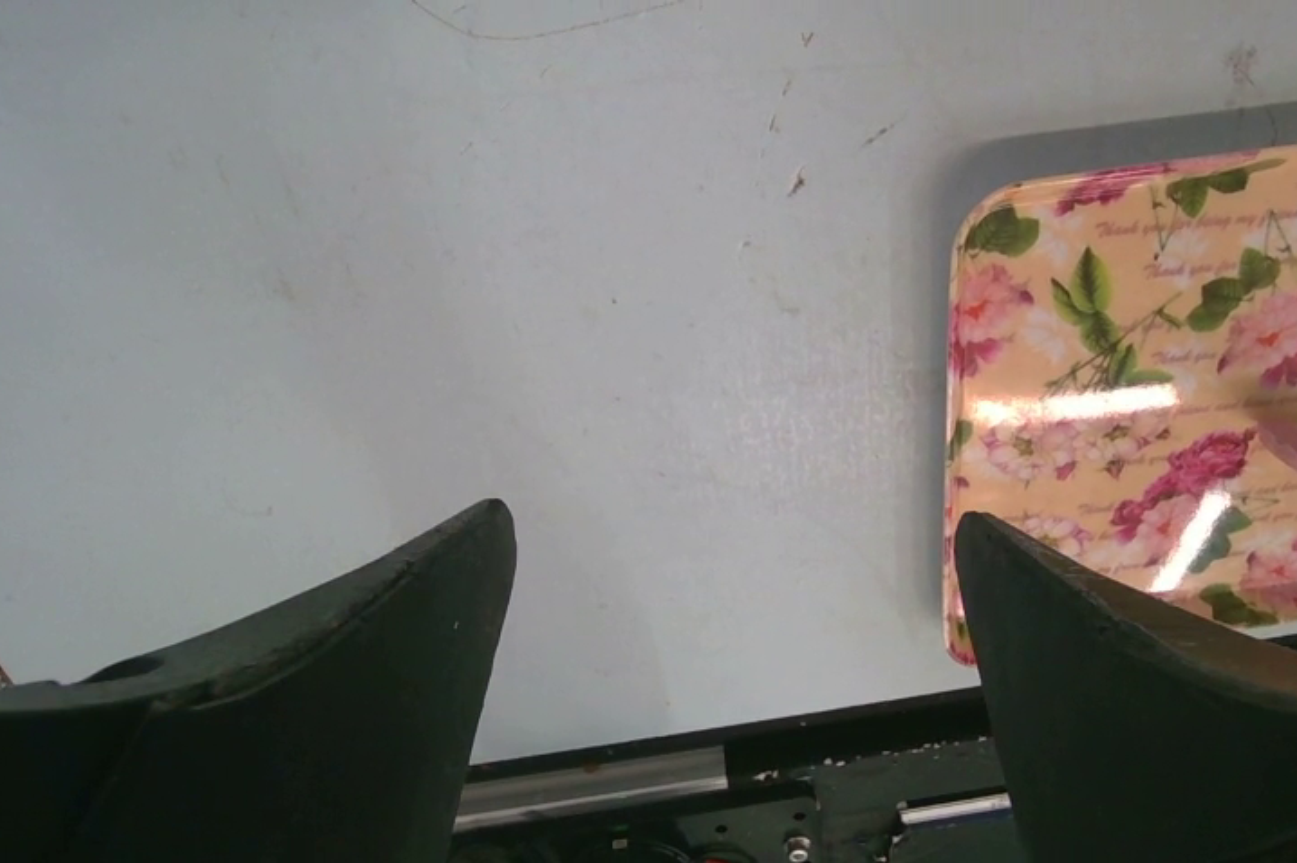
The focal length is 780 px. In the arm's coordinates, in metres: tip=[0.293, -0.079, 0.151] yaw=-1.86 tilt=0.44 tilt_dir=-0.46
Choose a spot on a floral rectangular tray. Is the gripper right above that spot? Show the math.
Floral rectangular tray: pixel (1194, 298)
Spot straight below the gripper: (700, 312)
Error right in the picture ≈ 0.184 m
Error up in the picture ≈ 0.003 m
Picture right, in the arm's axes = (cos(yaw), sin(yaw)) = (cos(-1.86), sin(-1.86)) = (-0.285, -0.958)
Picture up, in the arm's axes = (-sin(yaw), cos(yaw)) = (0.958, -0.285)
Move = error right * picture right + error up * picture up = 0.184 * (-0.285, -0.958) + 0.003 * (0.958, -0.285) = (-0.050, -0.177) m
New position = tip + move = (0.293, -0.079) + (-0.050, -0.177) = (0.243, -0.256) m
Distance to move = sqrt((-0.050)^2 + (-0.177)^2) = 0.184 m
Lined up (within 0.02 m)? 0.184 >= 0.02, so no
